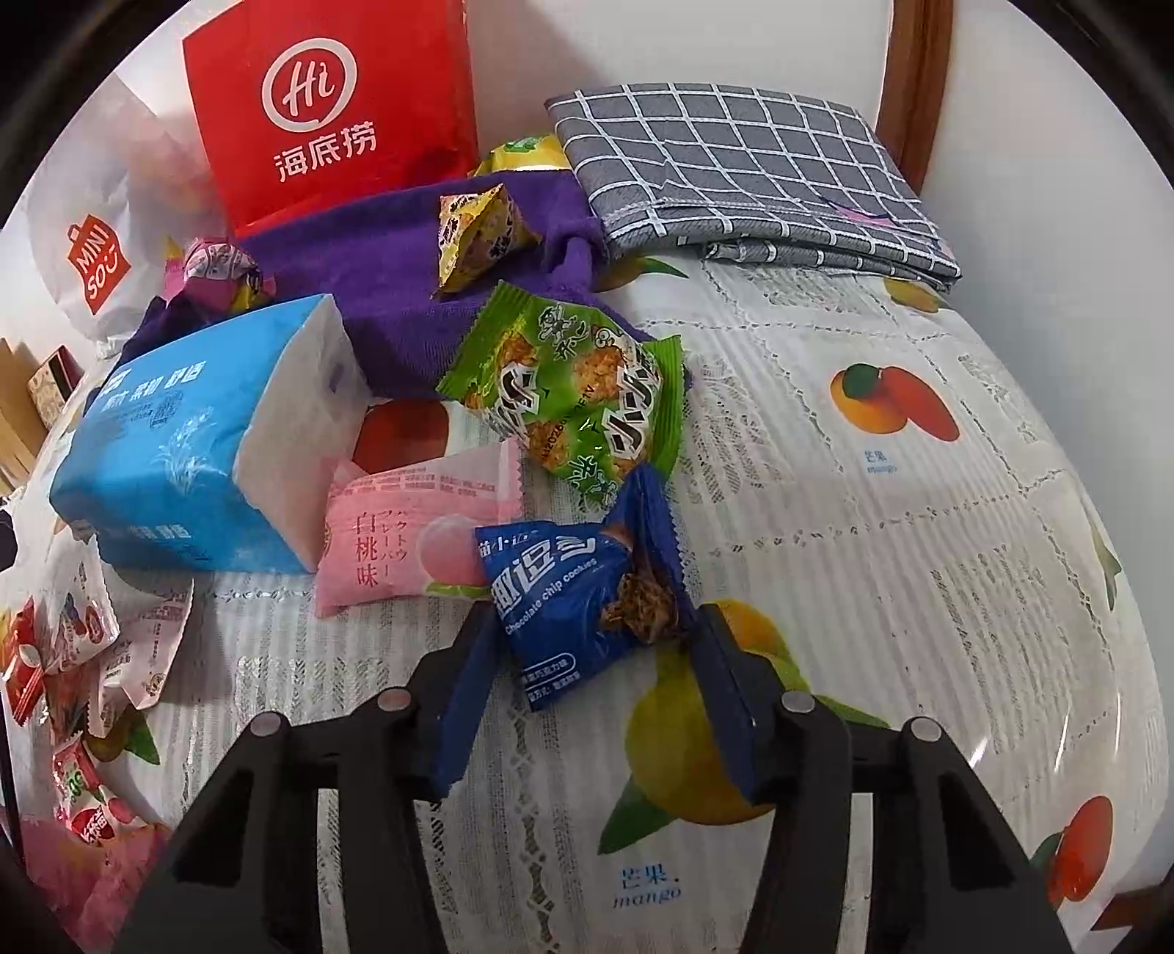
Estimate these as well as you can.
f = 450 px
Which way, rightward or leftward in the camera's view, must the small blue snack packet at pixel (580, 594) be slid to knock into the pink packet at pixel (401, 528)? Leftward.
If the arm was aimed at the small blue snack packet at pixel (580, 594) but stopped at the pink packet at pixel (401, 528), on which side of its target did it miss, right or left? Left.
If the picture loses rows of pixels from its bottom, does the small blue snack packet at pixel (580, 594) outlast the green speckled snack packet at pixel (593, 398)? No.
